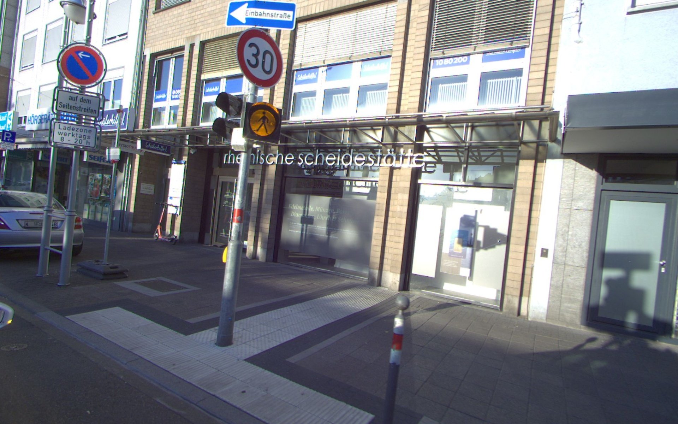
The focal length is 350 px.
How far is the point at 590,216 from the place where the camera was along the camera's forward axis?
5681 mm

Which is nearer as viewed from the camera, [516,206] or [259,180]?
[516,206]

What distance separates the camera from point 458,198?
827 cm

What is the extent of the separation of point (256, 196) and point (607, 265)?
776 cm

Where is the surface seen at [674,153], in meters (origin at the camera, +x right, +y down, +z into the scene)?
(4.95, -0.97, 5.16)

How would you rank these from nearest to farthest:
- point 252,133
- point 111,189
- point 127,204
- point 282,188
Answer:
point 252,133 < point 282,188 < point 127,204 < point 111,189

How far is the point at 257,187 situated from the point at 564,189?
703 cm

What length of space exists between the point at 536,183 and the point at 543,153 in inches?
19.9

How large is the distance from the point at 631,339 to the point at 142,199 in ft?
46.2

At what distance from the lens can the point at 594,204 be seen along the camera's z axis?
565cm

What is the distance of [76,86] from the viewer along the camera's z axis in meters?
5.32

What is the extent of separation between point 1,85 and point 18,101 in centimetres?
183

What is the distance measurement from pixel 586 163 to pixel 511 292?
2.40 meters

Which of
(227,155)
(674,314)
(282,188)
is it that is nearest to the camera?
(674,314)

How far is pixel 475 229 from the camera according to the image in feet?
23.0

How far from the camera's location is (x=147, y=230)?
13014 millimetres

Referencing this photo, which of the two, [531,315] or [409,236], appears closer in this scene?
[531,315]

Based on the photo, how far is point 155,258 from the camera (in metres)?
8.50

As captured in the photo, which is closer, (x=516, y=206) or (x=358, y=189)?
(x=516, y=206)

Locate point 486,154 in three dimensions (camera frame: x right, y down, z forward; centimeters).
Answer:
(334, -148, 800)

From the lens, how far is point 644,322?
210 inches

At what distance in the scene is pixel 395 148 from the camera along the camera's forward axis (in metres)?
7.61

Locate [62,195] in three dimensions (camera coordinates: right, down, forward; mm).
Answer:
(-14609, -1289, 18321)
